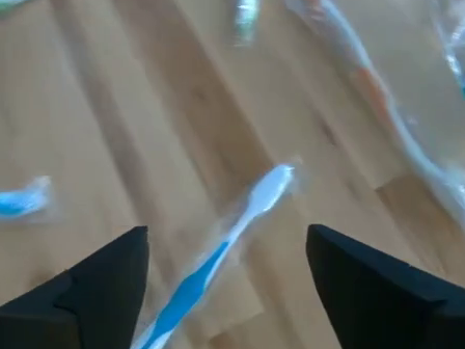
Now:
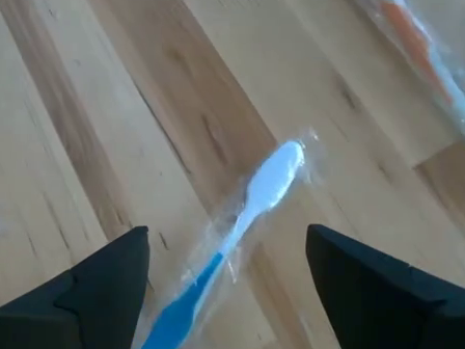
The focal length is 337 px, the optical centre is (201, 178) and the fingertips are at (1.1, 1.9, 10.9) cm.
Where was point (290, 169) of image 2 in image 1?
[280, 185]
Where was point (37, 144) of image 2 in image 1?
[96, 155]
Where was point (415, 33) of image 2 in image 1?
[378, 89]
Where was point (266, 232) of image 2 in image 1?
[260, 230]
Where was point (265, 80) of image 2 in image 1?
[266, 117]
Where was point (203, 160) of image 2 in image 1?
[216, 174]
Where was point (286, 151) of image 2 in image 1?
[279, 171]
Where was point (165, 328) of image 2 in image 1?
[182, 295]
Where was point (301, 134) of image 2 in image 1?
[291, 159]
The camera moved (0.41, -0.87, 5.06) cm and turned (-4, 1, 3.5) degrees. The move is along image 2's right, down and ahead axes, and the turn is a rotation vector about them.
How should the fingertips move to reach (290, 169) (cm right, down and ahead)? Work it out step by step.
Same point in image 1: (280, 185)
Lens distortion: small
Without the rotation = (280, 185) rotated by (4, -1, -3.5) degrees = (273, 157)
Parallax in x = 273 - 290 = -17 px
Pixels from centre = 273 - 201 = 72 px
Depth = (focal length × move right - pixels from centre × move ahead) / parallax = (337 × 0.41 - 72 × 5.06) / (-17) = (138.17 - 364.32) / (-17) = -226.15 / (-17) = 13.3 cm
Right of the camera = (x - centre x) × depth / focal length = (290 - 201) × 13.3 / 337 = 3.5 cm
Down from the camera = (y - centre y) × depth / focal length = (169 - 178) × 13.3 / 337 = -0.4 cm
Offset = (right, down, depth) - fingertips = (3.5, -0.4, 13.3) - (1.1, 1.9, 10.9) = (2.4, -2.3, 2.4) cm
Would the fingertips close on that exact spot? no
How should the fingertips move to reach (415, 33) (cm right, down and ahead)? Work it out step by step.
Same point in image 1: (378, 89)
Lens distortion: small
Without the rotation = (378, 89) rotated by (4, -1, -3.5) degrees = (368, 54)
Parallax in x = 368 - 415 = -47 px
Pixels from centre = 368 - 201 = 167 px
Depth = (focal length × move right - pixels from centre × move ahead) / parallax = (337 × 0.41 - 167 × 5.06) / (-47) = (138.17 - 845.02) / (-47) = -706.85 / (-47) = 15.0 cm
Right of the camera ≈ 9.7 cm
Down from the camera ≈ -6.6 cm
Offset = (right, down, depth) - fingertips = (9.7, -6.6, 15.0) - (1.1, 1.9, 10.9) = (8.6, -8.5, 4.1) cm
Would the fingertips close on that exact spot? no
